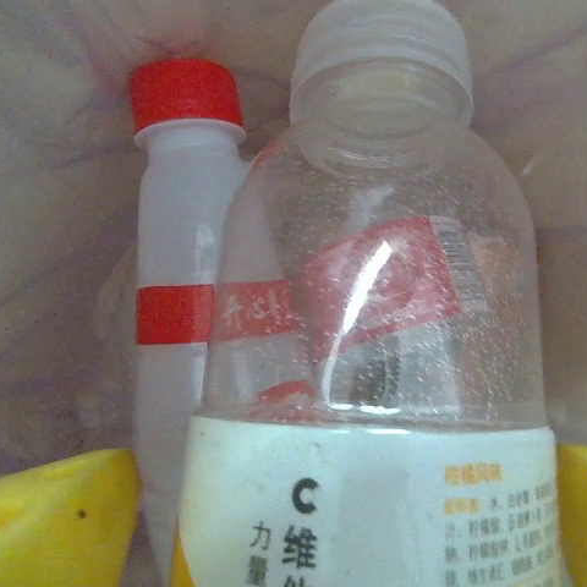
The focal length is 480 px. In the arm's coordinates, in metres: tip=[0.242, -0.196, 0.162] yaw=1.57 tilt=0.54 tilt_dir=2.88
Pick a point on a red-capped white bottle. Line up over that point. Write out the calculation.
Red-capped white bottle: pixel (181, 245)
Spot straight below the gripper: (340, 474)
Offset right in the picture ≈ -0.036 m
Offset up in the picture ≈ 0.050 m
Picture right, in the arm's axes = (cos(yaw), sin(yaw)) = (cos(1.57), sin(1.57)) = (0.001, 1.000)
Picture up, in the arm's axes = (-sin(yaw), cos(yaw)) = (-1.000, 0.001)
Move = offset right × picture right + offset up × picture up = -0.036 × (0.001, 1.000) + 0.050 × (-1.000, 0.001) = (-0.050, -0.036) m
Goal = tip + move = (0.242, -0.196) + (-0.050, -0.036) = (0.192, -0.232) m
Distance to move = √((-0.050)² + (-0.036)²) = 0.062 m
Lined up to begin with (within 0.02 m)? 0.062 ≥ 0.02, so no
